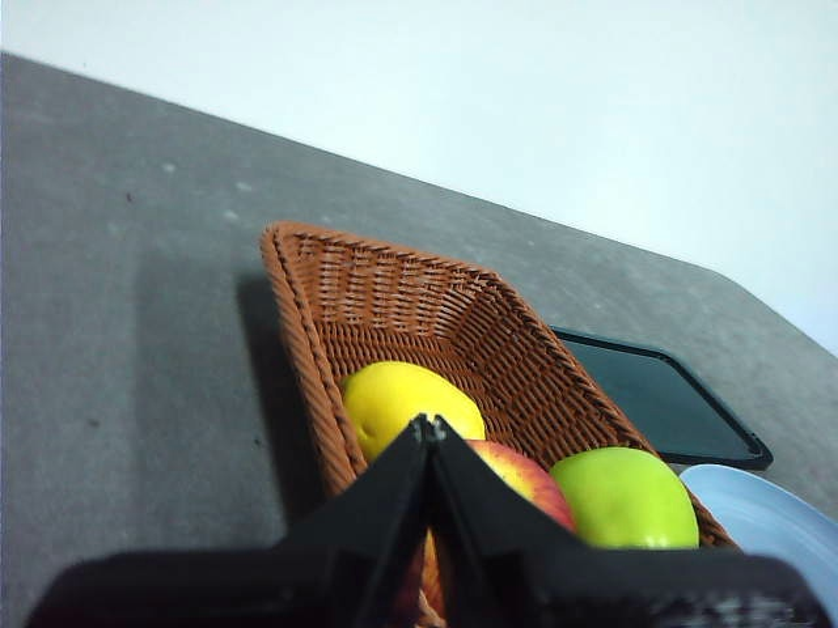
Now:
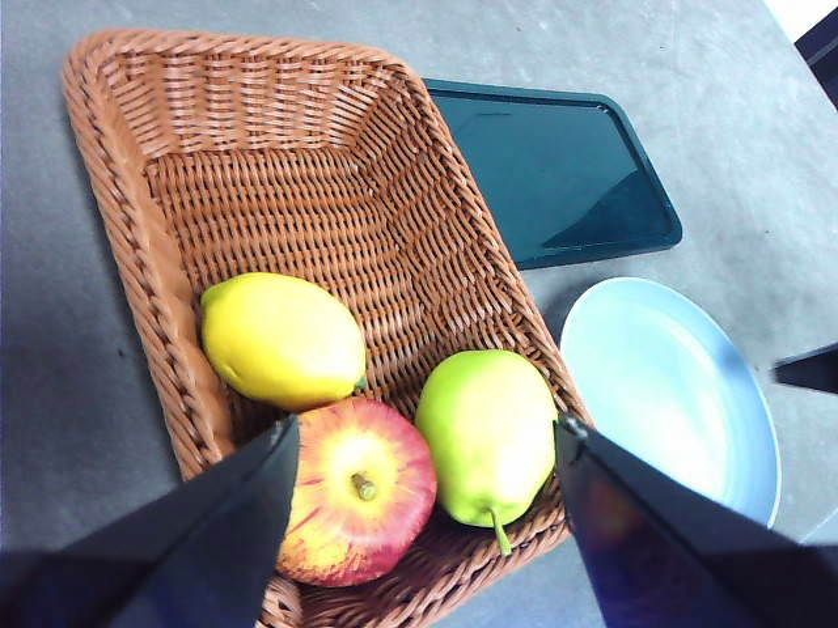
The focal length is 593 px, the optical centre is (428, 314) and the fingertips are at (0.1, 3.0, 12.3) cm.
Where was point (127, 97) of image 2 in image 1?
[295, 266]
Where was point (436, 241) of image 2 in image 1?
[535, 395]
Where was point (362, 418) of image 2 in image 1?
[495, 449]
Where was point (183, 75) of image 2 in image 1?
[335, 260]
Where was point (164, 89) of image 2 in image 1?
[319, 268]
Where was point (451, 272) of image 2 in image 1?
[551, 418]
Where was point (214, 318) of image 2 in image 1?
[355, 387]
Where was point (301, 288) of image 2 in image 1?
[432, 377]
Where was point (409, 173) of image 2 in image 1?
[504, 349]
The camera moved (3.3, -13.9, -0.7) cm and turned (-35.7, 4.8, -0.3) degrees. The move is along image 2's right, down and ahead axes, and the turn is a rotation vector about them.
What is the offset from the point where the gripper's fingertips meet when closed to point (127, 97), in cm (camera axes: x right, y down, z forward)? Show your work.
Match in image 1: (295, 266)
Lens distortion: small
Corrected for the turn = (295, 266) rotated by (35.7, -4.8, 0.3) degrees = (190, -200)
Disparity in y = -200 - 97 = -297 px
Pixels from centre = -200 - 314 = -514 px
Depth = (focal length × move down - pixels from centre × move ahead) / disparity = (593 × (-13.9) - (-514) × (-0.7)) / (-297) = (-8242.7 - 359.8) / (-297) = -8602.5 / (-297) = 29.0 cm
Right of the camera = (x - centre x) × depth / focal length = (127 - 428) × 29.0 / 593 = -14.7 cm
Down from the camera = (y - centre y) × depth / focal length = (97 - 314) × 29.0 / 593 = -10.6 cm
Offset = (right, down, depth) - fingertips = (-14.7, -10.6, 29.0) - (0.1, 3.0, 12.3) = (-14.8, -13.6, 16.7) cm
Between the fingers? no
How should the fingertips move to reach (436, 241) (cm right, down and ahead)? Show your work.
Match in image 1: (535, 395)
Lens distortion: small
Corrected for the turn = (535, 395) rotated by (35.7, -4.8, 0.3) degrees = (493, 1)
Disparity in y = 1 - 241 = -240 px
Pixels from centre = 1 - 314 = -313 px
Depth = (focal length × move down - pixels from centre × move ahead) / disparity = (593 × (-13.9) - (-313) × (-0.7)) / (-240) = (-8242.7 - 219.1) / (-240) = -8461.8 / (-240) = 35.3 cm
Right of the camera = (x - centre x) × depth / focal length = (436 - 428) × 35.3 / 593 = 0.5 cm
Down from the camera = (y - centre y) × depth / focal length = (241 - 314) × 35.3 / 593 = -4.3 cm
Offset = (right, down, depth) - fingertips = (0.5, -4.3, 35.3) - (0.1, 3.0, 12.3) = (0.4, -7.3, 23.0) cm
Between the fingers? no
